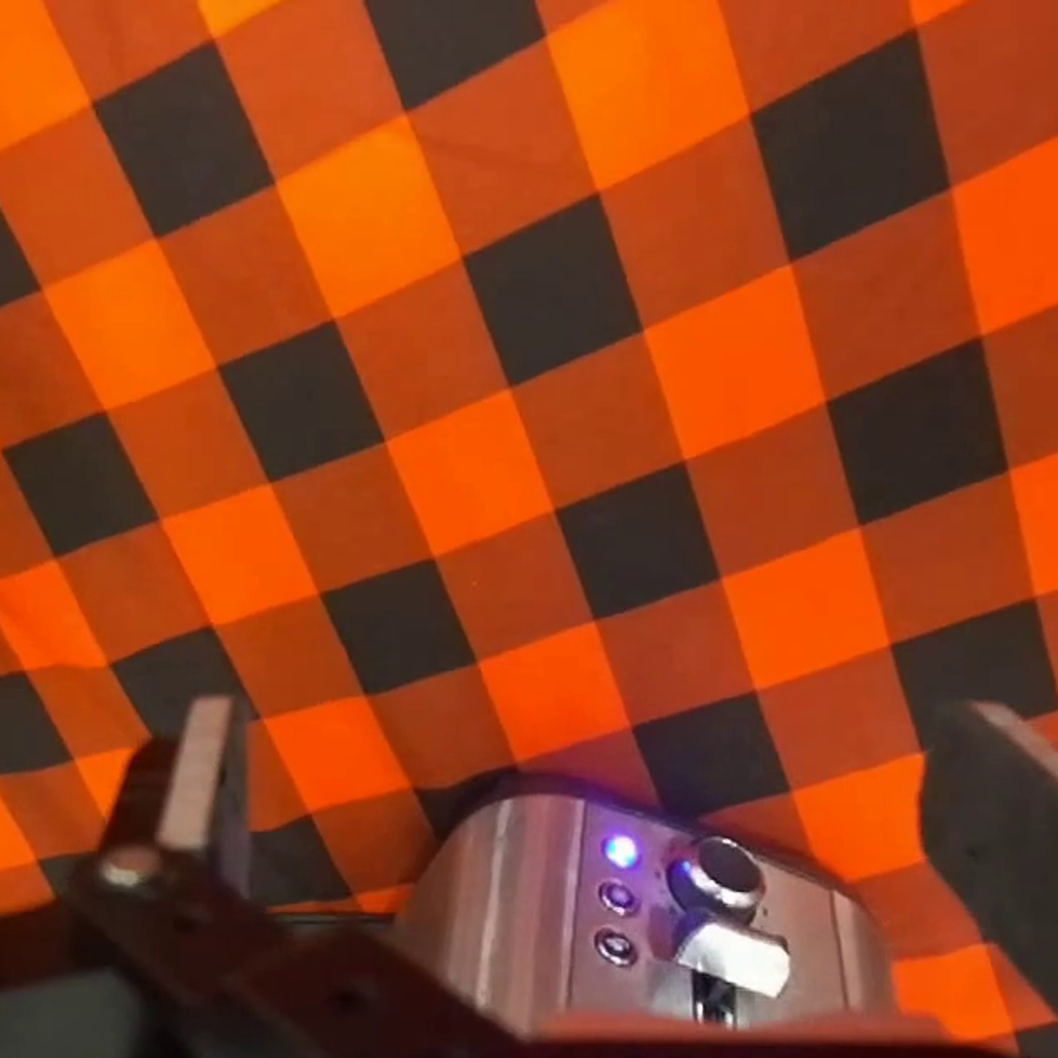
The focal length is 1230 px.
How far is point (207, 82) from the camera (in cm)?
32.8
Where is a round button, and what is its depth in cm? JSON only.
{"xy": [611, 941], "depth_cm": 33.3}
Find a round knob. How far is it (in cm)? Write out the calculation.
Location: (716, 877)
Endpoints: (669, 867), (764, 883)
Span in the image = sqrt((764 - 669)**2 + (883 - 867)**2) = 96 px
Real span ~ 2.6 cm
Depth = focal length * real span / span in the image = 1230 * 2.6 / 96 = 33.3 cm
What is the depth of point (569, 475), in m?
0.36
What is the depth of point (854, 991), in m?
0.34
